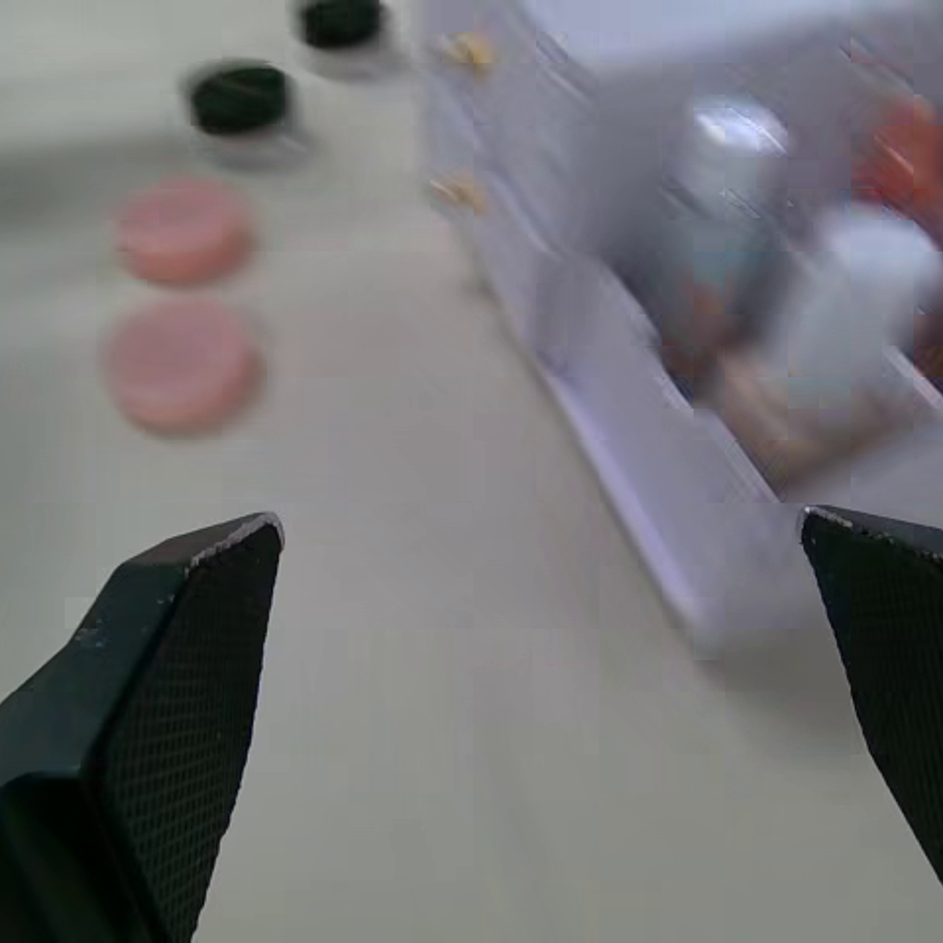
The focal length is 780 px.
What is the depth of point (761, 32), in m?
0.21
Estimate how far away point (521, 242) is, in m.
0.27
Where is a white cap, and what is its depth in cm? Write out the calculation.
Position in the image: (733, 142)
Edge pixels: (684, 143), (778, 167)
Size in pixels = √((778 − 684)² + (167 − 143)²) = 97 px
Real size ≈ 2.5 cm
Distance = focal length × real size / size in pixels = 780 × 2.5 / 97 = 20.1 cm
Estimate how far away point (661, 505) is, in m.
0.23
